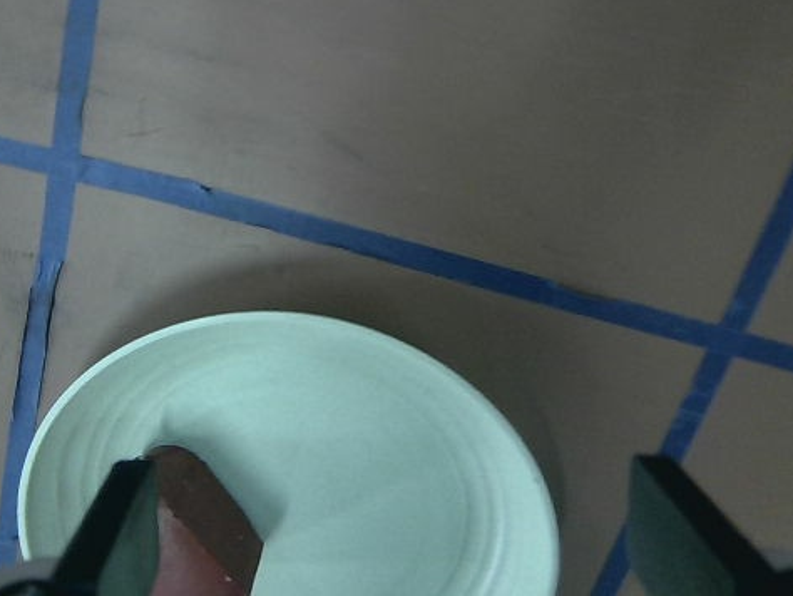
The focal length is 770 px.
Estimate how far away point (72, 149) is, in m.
0.271
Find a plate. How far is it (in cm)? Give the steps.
Location: (380, 477)
Edges: (29, 453), (527, 453)
Apparent span = 527 - 29 = 498 px
Physical span ≈ 17.7 cm
Distance from the camera = focal length × physical span / apparent span = 770 × 17.7 / 498 = 27.4 cm
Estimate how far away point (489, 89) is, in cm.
25.2
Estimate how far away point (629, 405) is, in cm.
28.3
